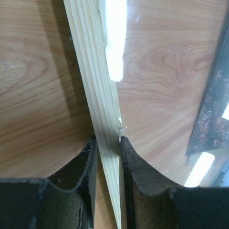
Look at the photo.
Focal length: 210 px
pixel (199, 82)/pixel (104, 149) farther from lens:
pixel (199, 82)
the pale rail at pixel (98, 71) distance from pixel (123, 76):
4 centimetres
lens-to-pale rail at pixel (98, 71) distance:
13 centimetres
pixel (123, 76)/pixel (103, 113) closer to camera:
pixel (103, 113)
viewer distance to pixel (11, 166):
11 centimetres
distance from camera to pixel (101, 88):
13 centimetres
pixel (94, 15) depth estimate:
12 centimetres
distance pixel (94, 15) to pixel (101, 88):
4 centimetres
